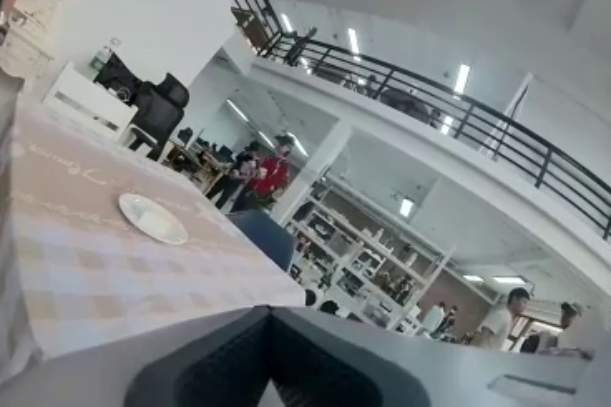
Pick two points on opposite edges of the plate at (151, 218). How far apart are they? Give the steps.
True size ≈ 15.0 cm
Edge pixels: (118, 199), (187, 240)
Size in the image = √((187 - 118)² + (240 - 199)²) = 80 px
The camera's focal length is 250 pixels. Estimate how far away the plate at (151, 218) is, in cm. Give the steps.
Depth = focal length × true size / size in the image = 250 × 15.0 / 80 = 46.9 cm
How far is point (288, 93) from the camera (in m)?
3.96
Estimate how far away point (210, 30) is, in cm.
221.0
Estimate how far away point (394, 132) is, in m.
3.14
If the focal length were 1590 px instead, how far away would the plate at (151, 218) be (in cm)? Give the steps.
Depth = focal length × true size / size in the image = 1590 × 15.0 / 80 = 298.1 cm
